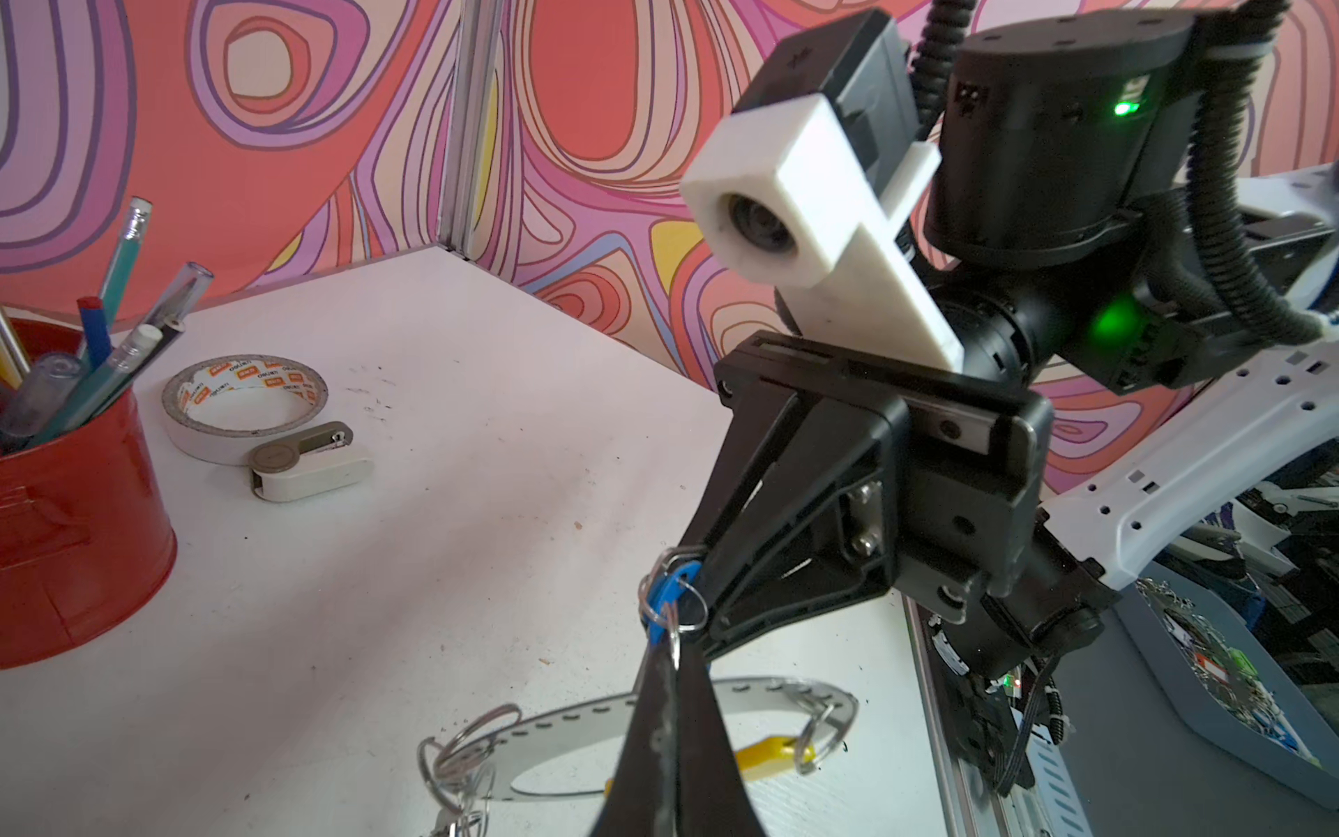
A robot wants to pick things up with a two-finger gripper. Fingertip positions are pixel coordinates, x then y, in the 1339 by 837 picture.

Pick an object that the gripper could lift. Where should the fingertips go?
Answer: [[195, 486], [245, 426]]

